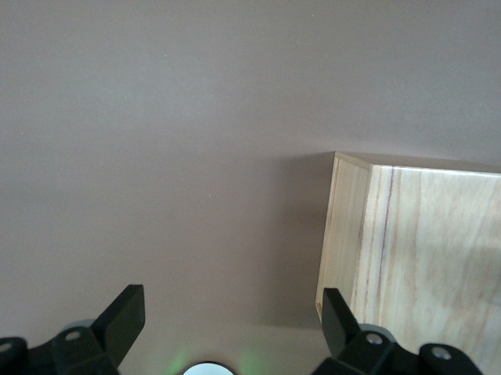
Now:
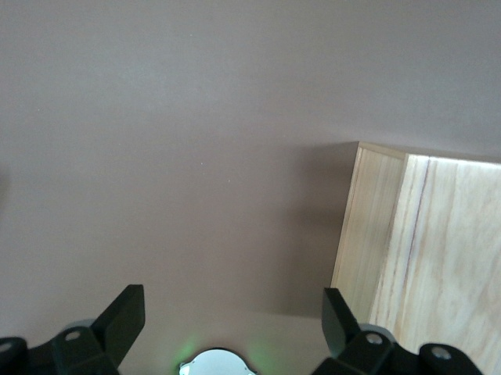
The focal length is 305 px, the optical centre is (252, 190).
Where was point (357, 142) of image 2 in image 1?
[333, 152]
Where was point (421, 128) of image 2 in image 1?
[396, 136]
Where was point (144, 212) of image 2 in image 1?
[128, 229]
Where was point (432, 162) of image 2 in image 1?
[396, 171]
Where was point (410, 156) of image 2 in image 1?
[374, 167]
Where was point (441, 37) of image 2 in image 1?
[409, 47]
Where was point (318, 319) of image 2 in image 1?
[305, 329]
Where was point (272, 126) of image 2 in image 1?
[249, 140]
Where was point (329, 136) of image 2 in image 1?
[305, 147]
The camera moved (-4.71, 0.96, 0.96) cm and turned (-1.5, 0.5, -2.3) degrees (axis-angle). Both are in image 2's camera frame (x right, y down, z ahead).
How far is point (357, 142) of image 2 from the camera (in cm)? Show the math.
Same point in image 1: (333, 152)
Lens distortion: small
With the camera's turn undone = (333, 152) rotated by (1.5, -0.5, 2.3) degrees = (332, 147)
Disparity in x = 332 − 357 = -25 px
Pixels from centre = 332 − 252 = 80 px
Depth = (focal length × move right − pixels from centre × move ahead) ÷ disparity = (305 × (-4.71) − 80 × 0.96) ÷ (-25) = (-1436.55 − 76.8) ÷ (-25) = -1513.35 ÷ (-25) = 60.5 cm
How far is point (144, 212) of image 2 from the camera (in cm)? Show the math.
Same point in image 1: (128, 229)
Lens distortion: small
With the camera's turn undone = (128, 229) rotated by (1.5, -0.5, 2.3) degrees = (124, 216)
Disparity in x = 124 − 144 = -20 px
Pixels from centre = 124 − 252 = -128 px
Depth = (focal length × move right − pixels from centre × move ahead) ÷ disparity = (305 × (-4.71) − (-128) × 0.96) ÷ (-20) = (-1436.55 − (-122.88)) ÷ (-20) = -1313.67 ÷ (-20) = 65.7 cm
